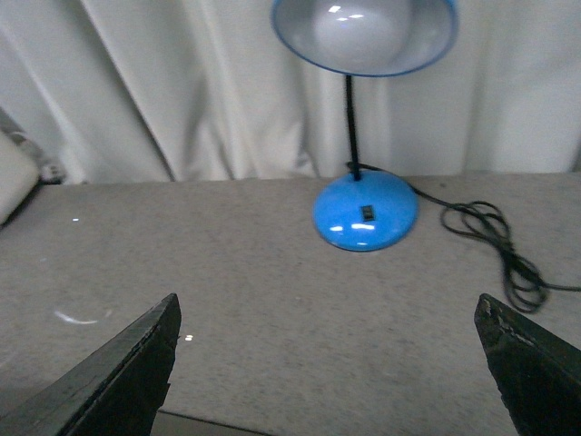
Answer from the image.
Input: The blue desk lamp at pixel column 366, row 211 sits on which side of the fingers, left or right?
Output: right
